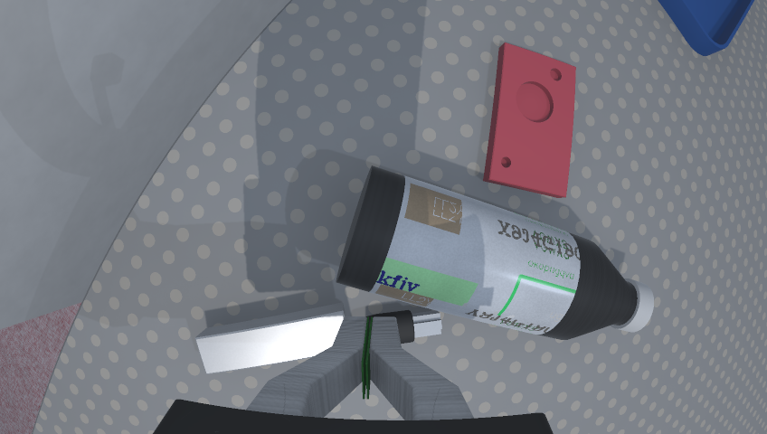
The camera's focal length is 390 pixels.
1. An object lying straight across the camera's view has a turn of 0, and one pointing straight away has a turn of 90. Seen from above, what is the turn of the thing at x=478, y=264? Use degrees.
17
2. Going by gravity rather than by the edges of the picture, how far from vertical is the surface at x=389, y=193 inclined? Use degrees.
55
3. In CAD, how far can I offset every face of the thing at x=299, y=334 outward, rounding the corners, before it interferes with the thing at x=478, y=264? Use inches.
0.6
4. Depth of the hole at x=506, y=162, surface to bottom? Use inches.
0.2
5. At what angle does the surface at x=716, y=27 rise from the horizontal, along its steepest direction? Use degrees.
0
